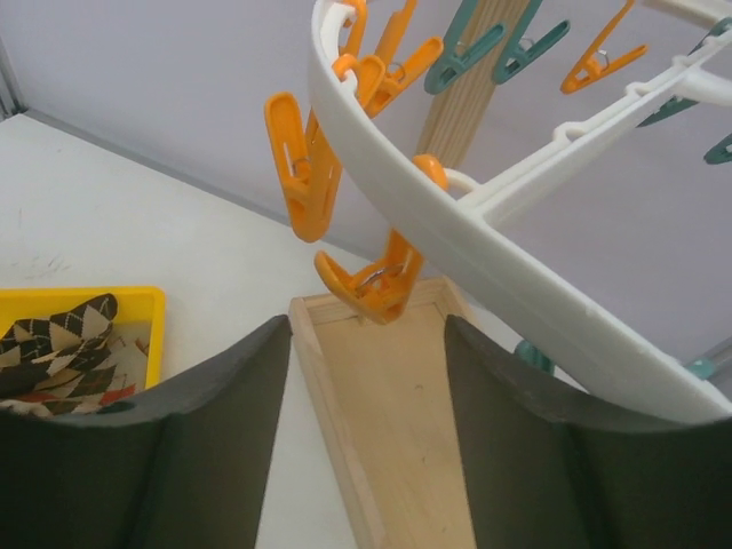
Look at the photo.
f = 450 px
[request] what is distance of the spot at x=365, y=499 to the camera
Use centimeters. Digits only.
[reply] 42.8
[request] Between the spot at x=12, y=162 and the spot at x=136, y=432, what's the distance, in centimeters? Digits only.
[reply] 82.6
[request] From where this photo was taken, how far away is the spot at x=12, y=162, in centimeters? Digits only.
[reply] 67.3
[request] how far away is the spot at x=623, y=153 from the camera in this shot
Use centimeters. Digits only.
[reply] 50.9
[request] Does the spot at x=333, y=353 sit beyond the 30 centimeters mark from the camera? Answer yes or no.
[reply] yes
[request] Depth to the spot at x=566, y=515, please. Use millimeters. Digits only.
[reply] 64
